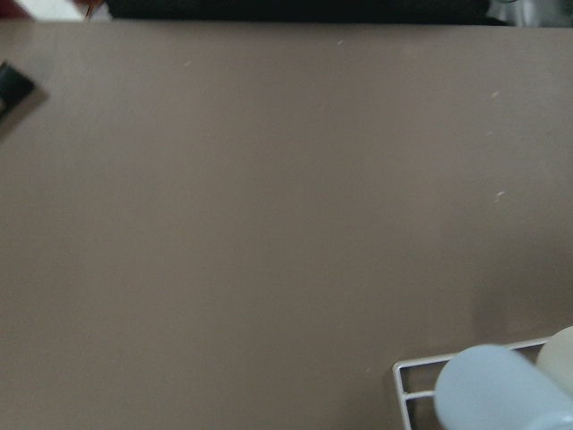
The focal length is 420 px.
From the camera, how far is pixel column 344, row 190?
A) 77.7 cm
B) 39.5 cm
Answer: B)
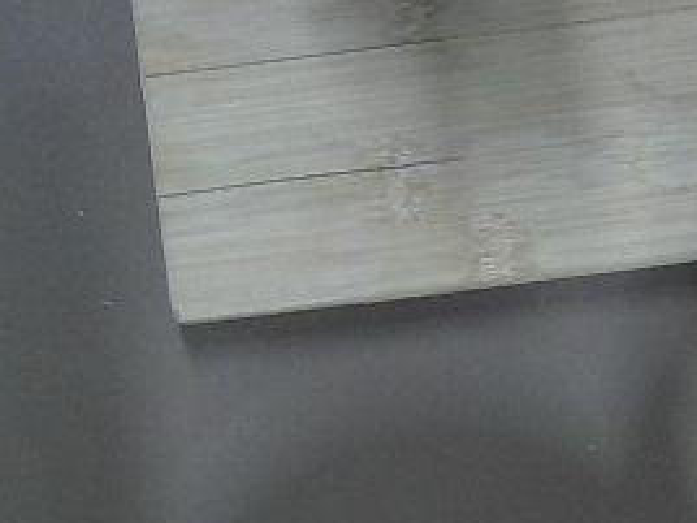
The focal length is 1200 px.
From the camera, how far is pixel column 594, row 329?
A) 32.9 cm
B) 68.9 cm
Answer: A)
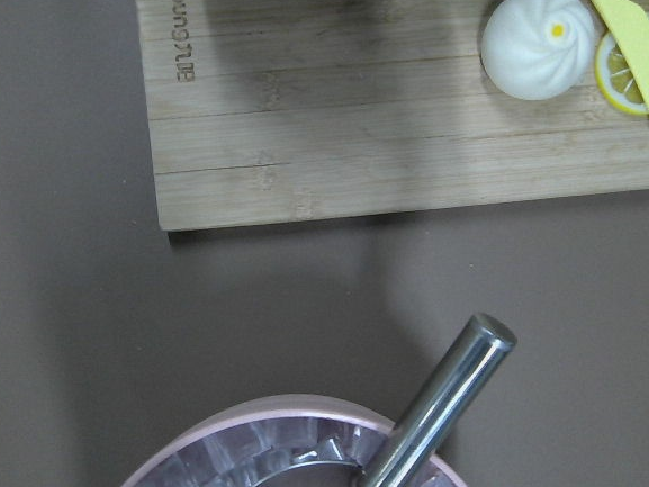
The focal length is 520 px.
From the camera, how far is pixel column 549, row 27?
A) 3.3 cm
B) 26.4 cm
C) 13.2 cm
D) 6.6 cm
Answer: B)
